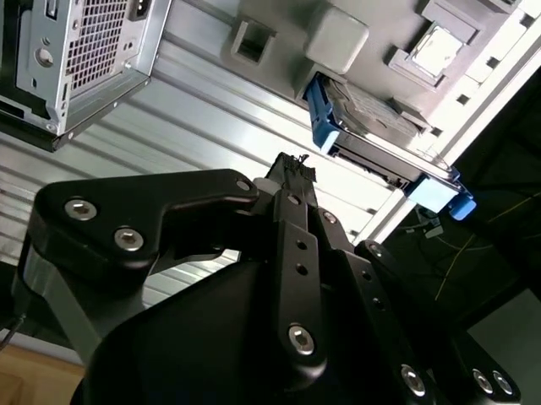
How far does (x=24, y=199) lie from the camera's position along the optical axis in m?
0.441

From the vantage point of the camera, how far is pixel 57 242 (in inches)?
2.65

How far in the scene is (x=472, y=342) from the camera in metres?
0.092

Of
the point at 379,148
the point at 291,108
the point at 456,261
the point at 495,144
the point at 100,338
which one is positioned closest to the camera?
the point at 100,338

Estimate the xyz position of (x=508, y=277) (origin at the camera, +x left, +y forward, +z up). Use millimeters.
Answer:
(-1128, 1559, -360)

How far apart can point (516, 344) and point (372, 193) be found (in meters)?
1.639

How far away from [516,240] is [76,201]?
1.775 metres

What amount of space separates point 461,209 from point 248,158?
9.24 inches

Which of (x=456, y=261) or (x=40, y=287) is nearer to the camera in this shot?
(x=40, y=287)

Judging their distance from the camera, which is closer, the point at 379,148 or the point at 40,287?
the point at 40,287

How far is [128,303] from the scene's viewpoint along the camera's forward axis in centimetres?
7.1

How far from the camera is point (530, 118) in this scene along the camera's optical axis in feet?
3.695

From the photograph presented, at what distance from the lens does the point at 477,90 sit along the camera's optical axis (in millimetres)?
336

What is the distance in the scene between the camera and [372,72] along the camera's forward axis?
0.323 metres

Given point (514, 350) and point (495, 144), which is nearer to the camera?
point (495, 144)

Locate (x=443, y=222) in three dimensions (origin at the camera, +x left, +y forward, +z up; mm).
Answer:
(-729, 1391, -89)

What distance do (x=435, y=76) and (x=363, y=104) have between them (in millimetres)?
99

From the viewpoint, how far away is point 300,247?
97 millimetres

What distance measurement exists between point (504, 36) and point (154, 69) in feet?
1.109

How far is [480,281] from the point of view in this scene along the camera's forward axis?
158.0cm

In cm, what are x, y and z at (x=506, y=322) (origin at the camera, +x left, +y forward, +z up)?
(-114.0, 158.5, -58.5)

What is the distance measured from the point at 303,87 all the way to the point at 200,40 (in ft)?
0.373

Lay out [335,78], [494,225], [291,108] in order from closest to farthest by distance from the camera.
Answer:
[335,78] < [291,108] < [494,225]
